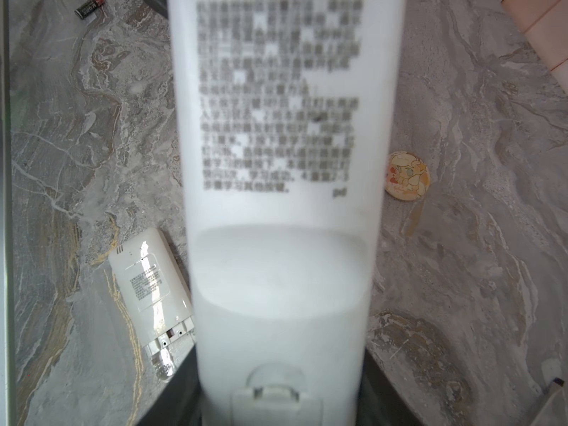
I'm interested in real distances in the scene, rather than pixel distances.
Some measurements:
- pixel 492,236 ↔ pixel 413,231 distance: 9.1 cm.
- pixel 263,364 depth value: 6.2 cm.
- foreground pick, pixel 102,342 vs pixel 27,97: Pixel 102,342.
